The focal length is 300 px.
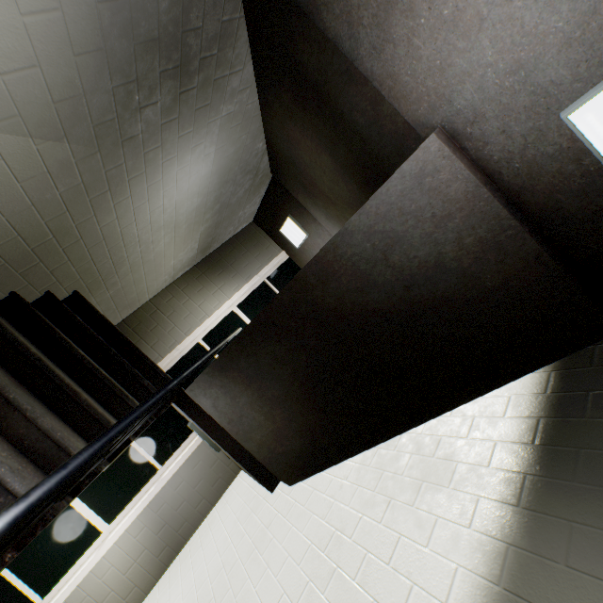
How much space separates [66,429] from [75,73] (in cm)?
203

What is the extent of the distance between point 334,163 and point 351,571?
3083 mm

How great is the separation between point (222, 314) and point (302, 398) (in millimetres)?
3372

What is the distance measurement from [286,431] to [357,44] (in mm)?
2927

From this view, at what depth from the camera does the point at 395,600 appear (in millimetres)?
1507

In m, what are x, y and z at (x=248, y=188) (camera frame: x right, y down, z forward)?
(-0.83, -1.75, 4.68)

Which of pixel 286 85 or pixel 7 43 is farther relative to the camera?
pixel 286 85

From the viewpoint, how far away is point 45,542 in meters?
3.82

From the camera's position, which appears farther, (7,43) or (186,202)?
(186,202)

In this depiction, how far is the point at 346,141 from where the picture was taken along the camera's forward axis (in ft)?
7.72

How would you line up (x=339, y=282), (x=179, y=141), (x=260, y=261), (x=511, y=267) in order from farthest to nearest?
(x=260, y=261) → (x=179, y=141) → (x=339, y=282) → (x=511, y=267)

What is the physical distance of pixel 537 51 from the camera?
1244 mm

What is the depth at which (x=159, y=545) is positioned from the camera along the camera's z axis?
409cm

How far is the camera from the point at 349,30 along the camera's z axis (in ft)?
5.22

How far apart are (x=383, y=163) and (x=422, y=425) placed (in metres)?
1.99

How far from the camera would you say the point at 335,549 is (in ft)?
6.73

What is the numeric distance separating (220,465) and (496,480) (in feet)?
13.6

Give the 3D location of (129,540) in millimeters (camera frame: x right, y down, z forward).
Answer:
(-2273, 3158, 3986)

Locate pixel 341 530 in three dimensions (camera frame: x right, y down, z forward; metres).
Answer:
(0.28, 1.63, 2.14)

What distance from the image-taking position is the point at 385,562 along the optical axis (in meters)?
1.70

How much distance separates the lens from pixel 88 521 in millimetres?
4027

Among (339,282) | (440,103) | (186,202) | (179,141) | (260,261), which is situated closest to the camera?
(440,103)

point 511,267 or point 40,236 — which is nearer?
point 511,267
